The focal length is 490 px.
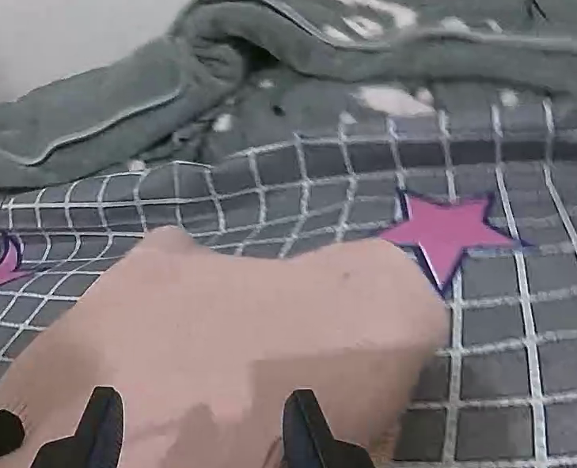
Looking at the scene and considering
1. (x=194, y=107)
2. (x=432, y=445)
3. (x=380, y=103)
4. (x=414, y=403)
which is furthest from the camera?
(x=194, y=107)

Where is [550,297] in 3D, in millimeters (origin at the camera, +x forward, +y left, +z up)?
(255, -155, -33)

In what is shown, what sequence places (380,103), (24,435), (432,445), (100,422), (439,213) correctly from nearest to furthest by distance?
1. (100,422)
2. (24,435)
3. (432,445)
4. (439,213)
5. (380,103)

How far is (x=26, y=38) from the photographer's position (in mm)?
949

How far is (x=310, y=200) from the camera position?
1.401ft

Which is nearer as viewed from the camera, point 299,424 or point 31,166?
point 299,424

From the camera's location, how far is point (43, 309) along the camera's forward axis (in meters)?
0.384

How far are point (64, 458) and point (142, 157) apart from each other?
454 millimetres

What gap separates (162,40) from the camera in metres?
0.571

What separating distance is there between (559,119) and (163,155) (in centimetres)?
37.4

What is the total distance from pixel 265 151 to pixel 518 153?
8.49 inches

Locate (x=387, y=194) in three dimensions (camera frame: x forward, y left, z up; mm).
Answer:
(395, -82, 33)

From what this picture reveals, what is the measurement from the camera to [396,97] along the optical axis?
0.408 m

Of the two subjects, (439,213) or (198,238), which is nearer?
(439,213)

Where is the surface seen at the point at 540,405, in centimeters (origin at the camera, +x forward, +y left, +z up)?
(19.6, -12.1, -7.5)

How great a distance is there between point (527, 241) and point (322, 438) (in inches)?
10.43

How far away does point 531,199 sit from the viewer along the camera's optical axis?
34.6 cm

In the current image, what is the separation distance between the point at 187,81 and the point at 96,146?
5.01 inches

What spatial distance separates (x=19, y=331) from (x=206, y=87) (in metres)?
0.297

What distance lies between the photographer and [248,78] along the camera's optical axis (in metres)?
0.481

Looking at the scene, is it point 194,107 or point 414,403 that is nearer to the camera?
point 414,403

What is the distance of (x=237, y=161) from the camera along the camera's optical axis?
433 millimetres

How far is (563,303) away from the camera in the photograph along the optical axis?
0.808 ft
